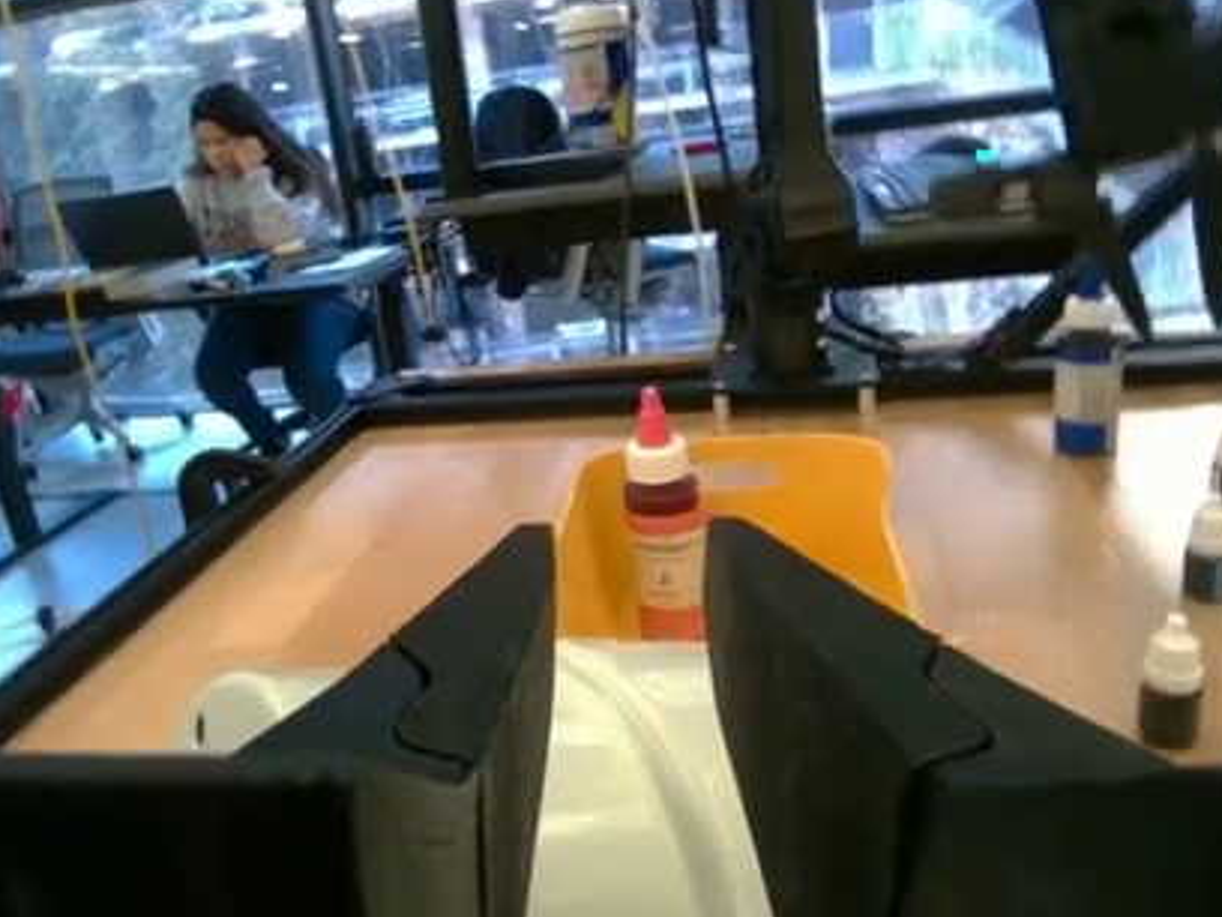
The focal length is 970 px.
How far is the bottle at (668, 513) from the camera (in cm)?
46.6
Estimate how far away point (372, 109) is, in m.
3.403
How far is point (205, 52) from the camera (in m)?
3.449
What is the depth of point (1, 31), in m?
3.510
